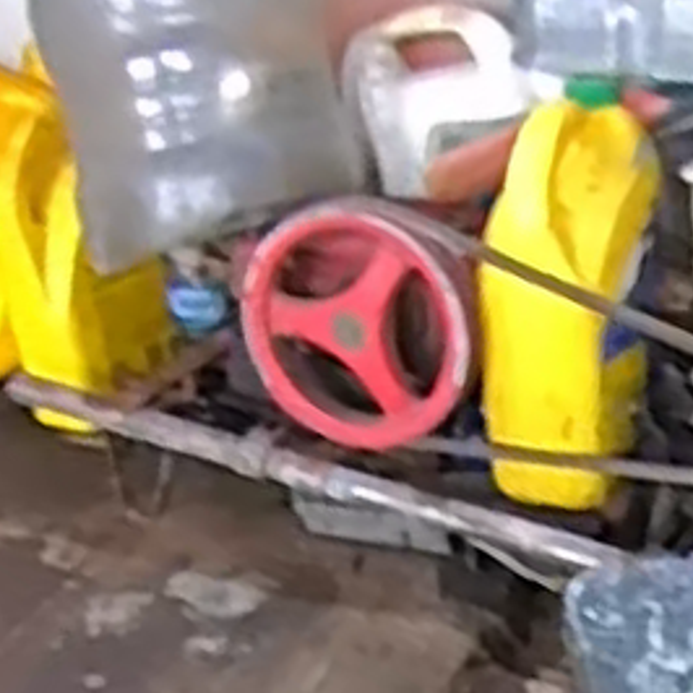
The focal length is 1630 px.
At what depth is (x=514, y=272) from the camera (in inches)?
44.79

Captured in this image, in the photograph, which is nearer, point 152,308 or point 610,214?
point 610,214

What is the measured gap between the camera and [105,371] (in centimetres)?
146.9

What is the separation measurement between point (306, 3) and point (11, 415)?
0.523 meters

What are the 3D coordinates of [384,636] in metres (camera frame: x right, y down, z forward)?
(0.028, 0.215, 1.200)

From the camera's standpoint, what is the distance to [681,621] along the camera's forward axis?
2.923ft

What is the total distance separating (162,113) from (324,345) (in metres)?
0.211

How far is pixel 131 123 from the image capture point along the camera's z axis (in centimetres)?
123.2

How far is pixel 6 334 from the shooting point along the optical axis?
1.455 meters

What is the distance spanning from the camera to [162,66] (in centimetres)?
121.9

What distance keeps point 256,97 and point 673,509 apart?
42.7 cm

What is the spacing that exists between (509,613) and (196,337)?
0.363 metres

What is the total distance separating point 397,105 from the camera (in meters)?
1.336

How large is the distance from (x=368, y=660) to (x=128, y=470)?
0.285 m

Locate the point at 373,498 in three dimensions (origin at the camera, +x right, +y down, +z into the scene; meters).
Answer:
(0.020, 0.114, 1.215)

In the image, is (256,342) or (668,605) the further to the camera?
(256,342)

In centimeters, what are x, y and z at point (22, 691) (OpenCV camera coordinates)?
(-23.4, 24.8, 117.0)

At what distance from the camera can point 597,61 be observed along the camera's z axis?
1.197 meters

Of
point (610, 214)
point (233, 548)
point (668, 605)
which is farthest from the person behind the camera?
point (233, 548)

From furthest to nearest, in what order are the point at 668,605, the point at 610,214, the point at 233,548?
the point at 233,548 → the point at 610,214 → the point at 668,605

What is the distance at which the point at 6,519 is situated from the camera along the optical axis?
1.384 meters

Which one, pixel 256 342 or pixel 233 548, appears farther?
pixel 233 548

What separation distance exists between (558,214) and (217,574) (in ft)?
1.343
